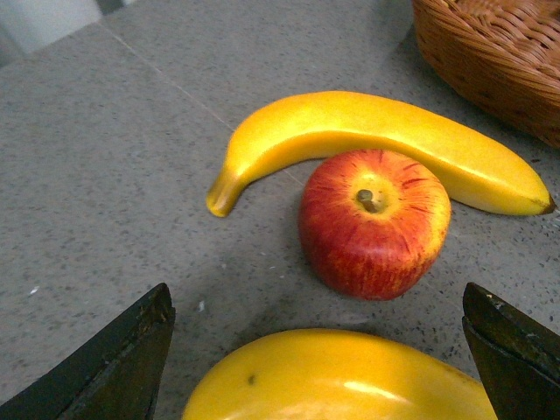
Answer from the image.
- Is the direct distance between the yellow banana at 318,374 and the gripper's fingertips over 3 cm? Answer yes or no.
- Yes
- Keeping the gripper fixed, does the brown woven wicker basket at 494,48 need to slide rightward to come in line with it? Answer yes or no.
- No
- Say the robot moves its gripper 8 cm forward in the direction it's pointing. Would the fingertips end up short of where they'd be level with the brown woven wicker basket at 494,48? Answer yes or no.
- Yes
- Quick one: in the image, is the brown woven wicker basket at 494,48 down or up from the yellow banana?
- Up
